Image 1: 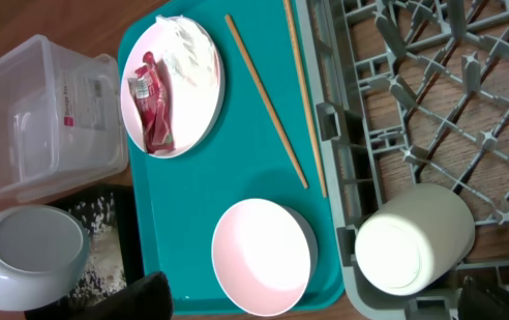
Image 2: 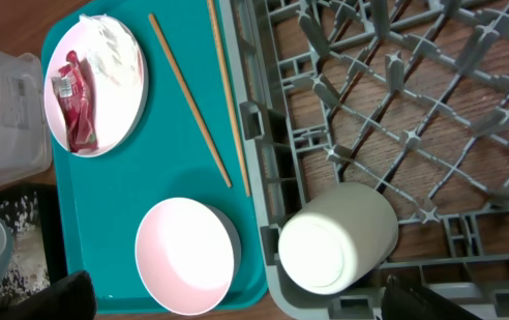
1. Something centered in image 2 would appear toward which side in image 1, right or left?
right
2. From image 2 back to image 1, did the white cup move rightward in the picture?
yes
